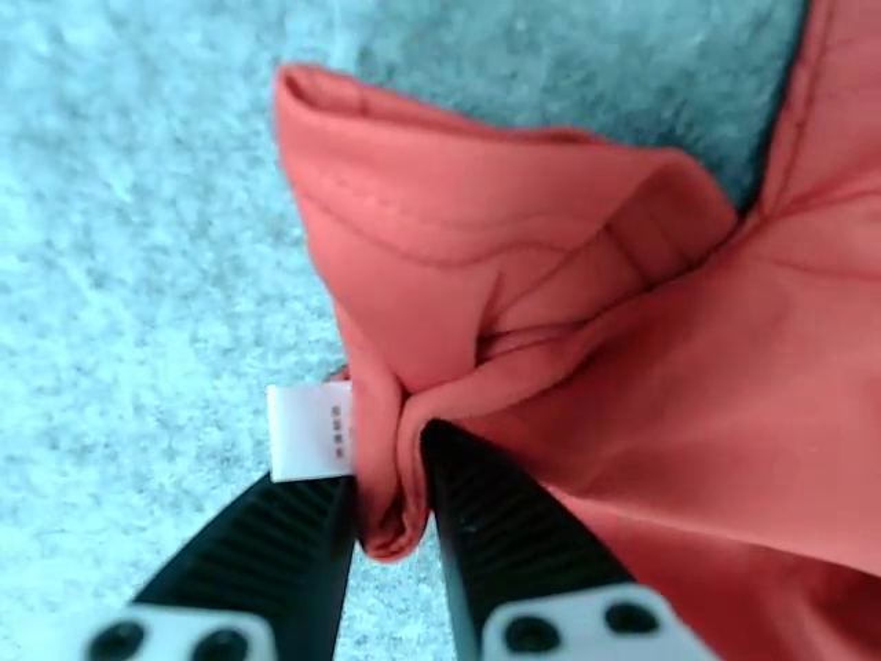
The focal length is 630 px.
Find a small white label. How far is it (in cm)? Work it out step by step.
Location: (310, 431)
Edge pixels: (308, 384), (313, 479)
Size in the image = sqrt((313 - 308)^2 + (479 - 384)^2) = 95 px
Actual size: about 1.7 cm
Distance = focal length * actual size / size in the image = 630 * 1.7 / 95 = 11.3 cm
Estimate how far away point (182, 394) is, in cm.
14.1
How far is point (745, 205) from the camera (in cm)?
12.6
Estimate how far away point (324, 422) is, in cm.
11.1
